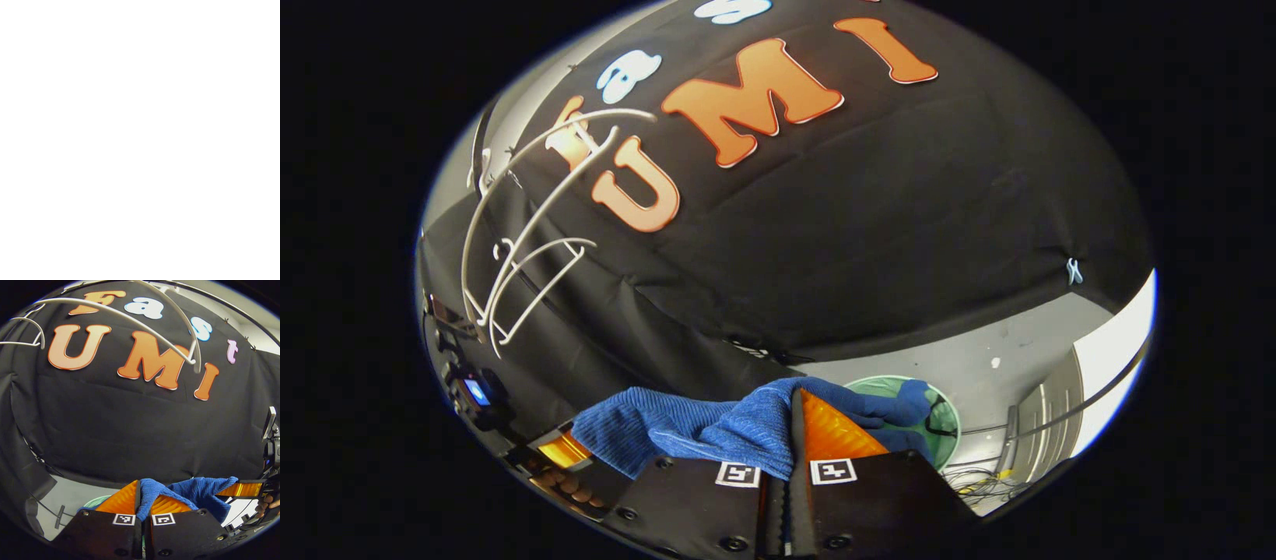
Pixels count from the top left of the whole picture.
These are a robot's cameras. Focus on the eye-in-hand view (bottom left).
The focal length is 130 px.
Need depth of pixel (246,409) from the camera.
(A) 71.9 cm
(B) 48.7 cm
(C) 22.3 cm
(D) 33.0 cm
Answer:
A
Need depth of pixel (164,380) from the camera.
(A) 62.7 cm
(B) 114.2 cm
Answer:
A
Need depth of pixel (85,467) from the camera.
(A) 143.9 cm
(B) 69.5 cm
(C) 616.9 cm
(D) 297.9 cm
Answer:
B
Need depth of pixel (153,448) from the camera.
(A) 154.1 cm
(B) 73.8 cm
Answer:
B
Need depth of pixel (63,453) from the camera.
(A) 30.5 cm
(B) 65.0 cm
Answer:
B
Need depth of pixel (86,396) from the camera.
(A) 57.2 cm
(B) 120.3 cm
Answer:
A
